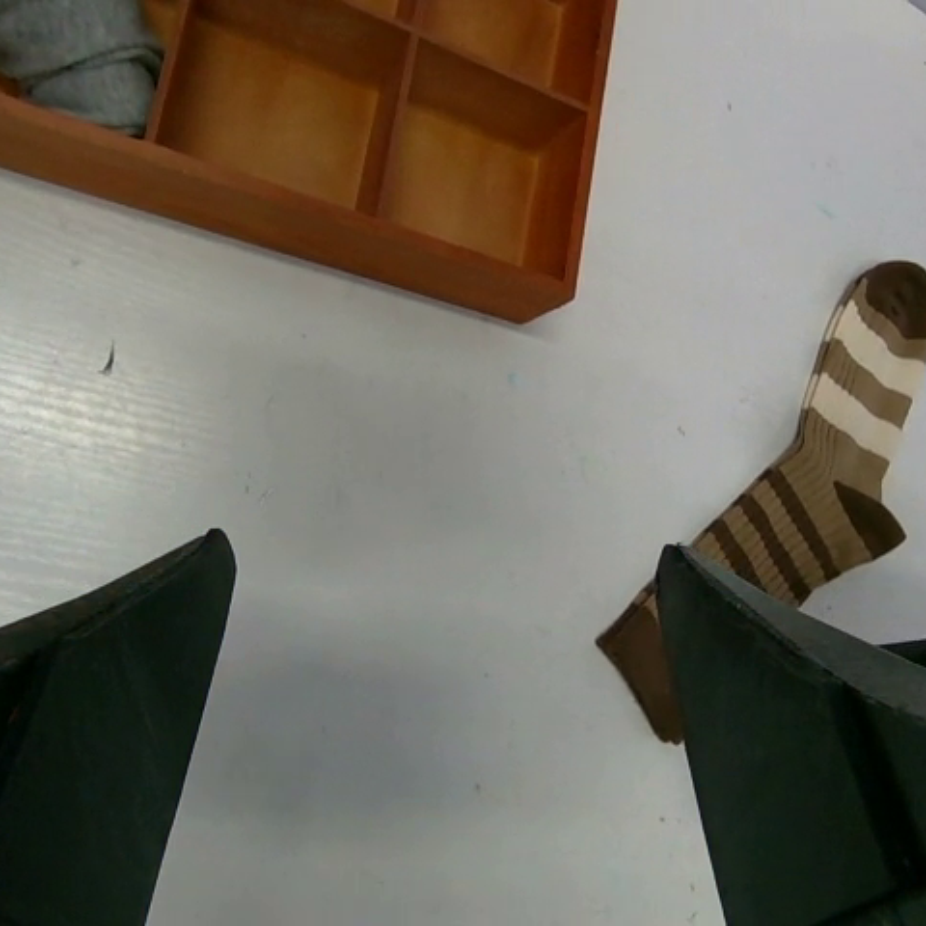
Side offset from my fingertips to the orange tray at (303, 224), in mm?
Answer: Around 63 millimeters left.
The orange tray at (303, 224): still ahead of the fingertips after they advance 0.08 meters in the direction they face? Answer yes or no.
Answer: yes
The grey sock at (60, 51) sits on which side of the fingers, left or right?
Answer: Pretty sure it's left.
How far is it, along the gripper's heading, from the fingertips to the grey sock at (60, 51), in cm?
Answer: The grey sock at (60, 51): 18.5 centimeters.
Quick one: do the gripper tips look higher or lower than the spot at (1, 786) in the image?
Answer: In the image, the gripper tips appear higher than the spot at (1, 786).
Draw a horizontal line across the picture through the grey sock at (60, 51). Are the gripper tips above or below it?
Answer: The gripper tips appear below the grey sock at (60, 51) in the picture.
